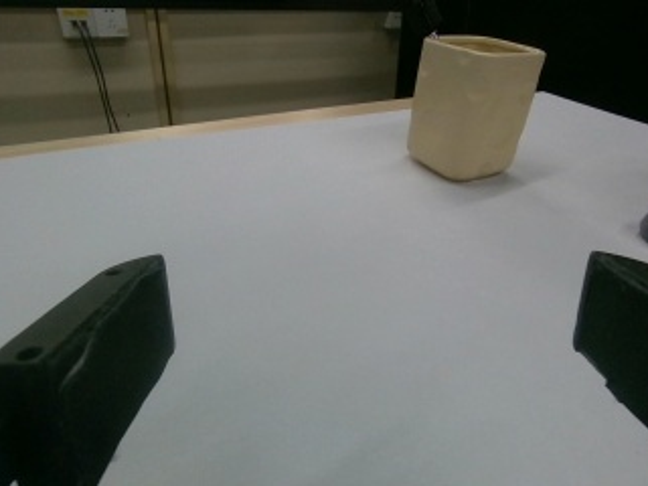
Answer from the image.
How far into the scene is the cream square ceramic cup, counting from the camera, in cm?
Roughly 33.7 cm
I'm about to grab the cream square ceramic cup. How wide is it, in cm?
Roughly 9.7 cm
